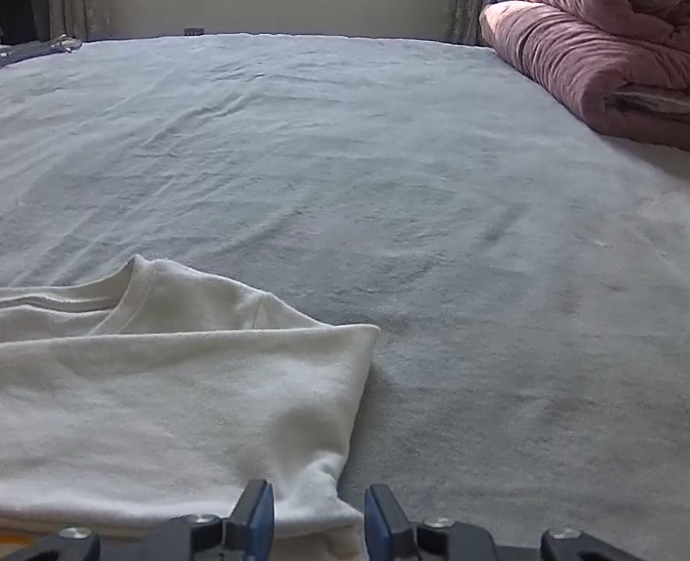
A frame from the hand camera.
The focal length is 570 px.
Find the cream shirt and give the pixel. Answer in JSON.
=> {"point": [42, 415]}
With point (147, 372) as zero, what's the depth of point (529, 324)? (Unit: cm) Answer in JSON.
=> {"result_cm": 6.4}
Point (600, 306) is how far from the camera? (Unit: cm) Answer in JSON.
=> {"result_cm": 33.1}
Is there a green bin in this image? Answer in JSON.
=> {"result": false}
